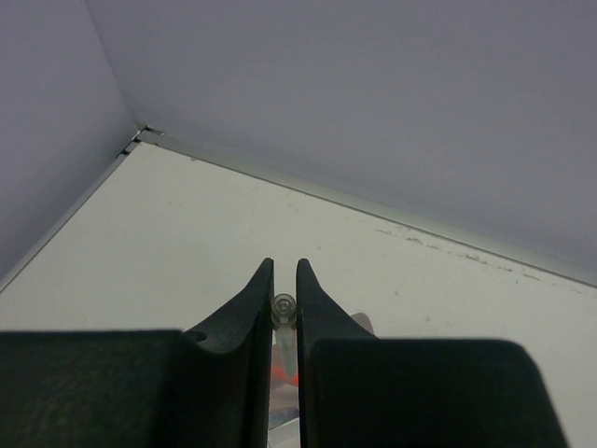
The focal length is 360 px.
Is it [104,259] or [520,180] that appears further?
[104,259]

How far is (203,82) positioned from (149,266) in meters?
0.236

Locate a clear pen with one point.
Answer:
[284, 304]

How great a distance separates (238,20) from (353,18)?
12.2 centimetres

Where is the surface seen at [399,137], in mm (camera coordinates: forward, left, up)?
(411, -108, 101)

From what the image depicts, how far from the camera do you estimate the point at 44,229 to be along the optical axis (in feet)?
1.548

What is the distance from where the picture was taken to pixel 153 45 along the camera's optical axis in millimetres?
436

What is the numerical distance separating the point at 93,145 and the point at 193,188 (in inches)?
6.43

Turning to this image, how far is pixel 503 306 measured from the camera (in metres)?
0.419

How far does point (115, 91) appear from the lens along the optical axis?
0.522m

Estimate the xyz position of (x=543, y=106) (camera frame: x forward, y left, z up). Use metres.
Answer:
(0.327, -0.218, 0.109)

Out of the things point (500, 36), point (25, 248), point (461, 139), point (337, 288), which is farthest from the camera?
point (25, 248)

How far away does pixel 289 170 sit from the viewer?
1.717ft

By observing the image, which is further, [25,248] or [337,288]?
[25,248]

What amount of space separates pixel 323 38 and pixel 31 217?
416mm

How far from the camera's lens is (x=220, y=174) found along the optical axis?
517 mm

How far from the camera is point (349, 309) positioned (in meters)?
0.409

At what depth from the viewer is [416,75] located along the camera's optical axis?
34.8 centimetres
